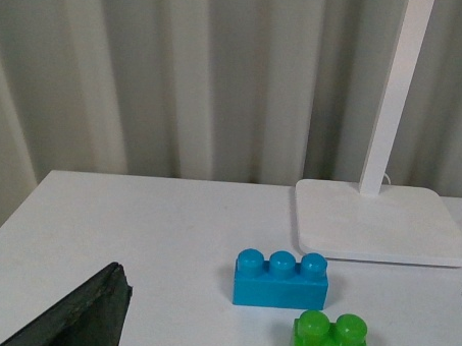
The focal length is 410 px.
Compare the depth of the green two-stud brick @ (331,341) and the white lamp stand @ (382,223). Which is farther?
The white lamp stand is further.
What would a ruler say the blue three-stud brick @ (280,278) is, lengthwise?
Around 9.3 centimeters long.
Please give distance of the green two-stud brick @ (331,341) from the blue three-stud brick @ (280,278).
About 8.3 centimeters, straight-line.
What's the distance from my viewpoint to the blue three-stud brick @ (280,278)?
About 40.6 centimeters from the camera.
